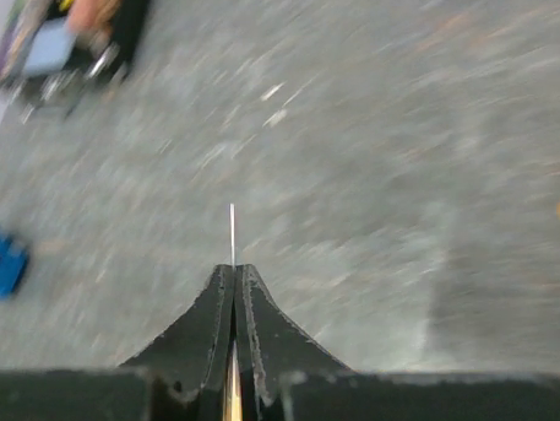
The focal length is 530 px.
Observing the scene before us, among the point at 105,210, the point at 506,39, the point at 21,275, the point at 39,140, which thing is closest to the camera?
the point at 506,39

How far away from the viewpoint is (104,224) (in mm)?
492

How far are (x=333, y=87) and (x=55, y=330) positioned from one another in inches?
13.62

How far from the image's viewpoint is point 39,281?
1.758 ft

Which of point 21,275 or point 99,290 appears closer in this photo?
point 99,290

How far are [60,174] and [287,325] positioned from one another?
53.7 cm

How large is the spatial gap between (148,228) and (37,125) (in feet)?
0.987

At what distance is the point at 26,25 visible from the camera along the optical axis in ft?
2.128

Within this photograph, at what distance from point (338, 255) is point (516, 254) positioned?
100mm

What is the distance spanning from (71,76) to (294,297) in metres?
0.377

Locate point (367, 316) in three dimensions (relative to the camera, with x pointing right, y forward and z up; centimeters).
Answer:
(4.9, 30.5, -6.0)

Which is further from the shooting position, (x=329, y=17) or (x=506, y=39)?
(x=329, y=17)

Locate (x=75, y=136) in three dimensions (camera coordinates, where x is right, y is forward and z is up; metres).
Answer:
(-0.228, 0.573, 0.082)

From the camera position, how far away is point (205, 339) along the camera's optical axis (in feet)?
0.294

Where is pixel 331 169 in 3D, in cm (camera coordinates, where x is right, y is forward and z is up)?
(3.3, 34.9, 2.6)

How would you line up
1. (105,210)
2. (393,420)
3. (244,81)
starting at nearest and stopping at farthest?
(393,420) → (244,81) → (105,210)

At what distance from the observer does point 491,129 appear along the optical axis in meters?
0.293

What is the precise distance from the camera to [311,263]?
1.108 feet

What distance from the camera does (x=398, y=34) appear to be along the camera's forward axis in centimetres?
34.7

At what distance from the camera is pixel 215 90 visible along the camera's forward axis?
1.464 ft

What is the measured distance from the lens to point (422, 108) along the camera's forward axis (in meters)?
0.321

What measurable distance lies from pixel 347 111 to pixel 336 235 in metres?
0.084

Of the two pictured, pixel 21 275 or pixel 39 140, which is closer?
pixel 21 275
